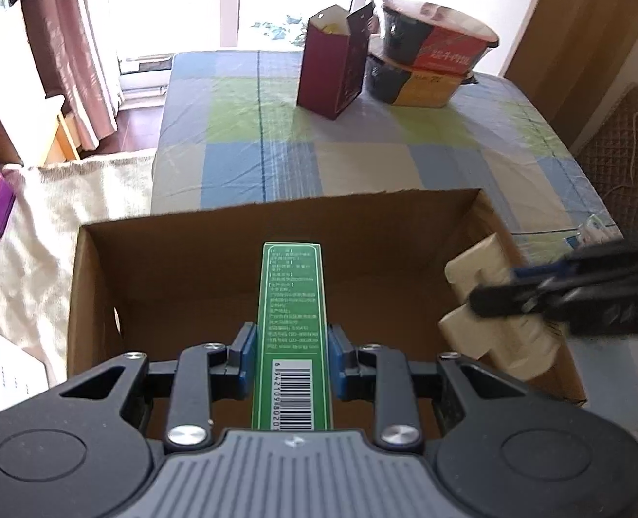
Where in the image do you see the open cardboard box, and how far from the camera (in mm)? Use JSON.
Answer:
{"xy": [282, 224], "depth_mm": 273}

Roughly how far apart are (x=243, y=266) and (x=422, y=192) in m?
0.163

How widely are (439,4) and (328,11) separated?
0.818 meters

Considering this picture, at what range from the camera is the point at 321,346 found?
0.140 meters

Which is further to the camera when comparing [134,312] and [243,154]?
[243,154]

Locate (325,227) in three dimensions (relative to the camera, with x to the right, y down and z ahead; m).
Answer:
(0.005, -0.025, 0.291)

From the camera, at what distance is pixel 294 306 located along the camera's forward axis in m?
0.153

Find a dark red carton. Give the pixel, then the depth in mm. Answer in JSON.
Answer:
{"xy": [330, 63], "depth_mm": 443}

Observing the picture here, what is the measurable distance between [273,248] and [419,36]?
442 mm

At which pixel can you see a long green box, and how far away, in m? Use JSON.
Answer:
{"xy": [292, 316], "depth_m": 0.149}

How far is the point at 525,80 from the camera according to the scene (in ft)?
2.554

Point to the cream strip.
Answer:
(511, 340)

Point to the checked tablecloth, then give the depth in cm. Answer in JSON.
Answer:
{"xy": [350, 151], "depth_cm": 49.0}

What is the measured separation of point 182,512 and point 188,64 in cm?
66.4

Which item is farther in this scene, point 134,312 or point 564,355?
point 134,312

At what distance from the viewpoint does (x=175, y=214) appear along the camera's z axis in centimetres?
23.1

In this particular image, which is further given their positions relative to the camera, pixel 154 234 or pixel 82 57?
pixel 82 57

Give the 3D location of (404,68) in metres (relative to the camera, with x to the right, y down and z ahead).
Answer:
(0.135, -0.290, 0.493)

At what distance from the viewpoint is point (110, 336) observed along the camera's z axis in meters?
0.232

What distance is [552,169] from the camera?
58.4cm

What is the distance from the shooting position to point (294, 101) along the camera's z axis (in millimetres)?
531

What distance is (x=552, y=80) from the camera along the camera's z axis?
784 millimetres
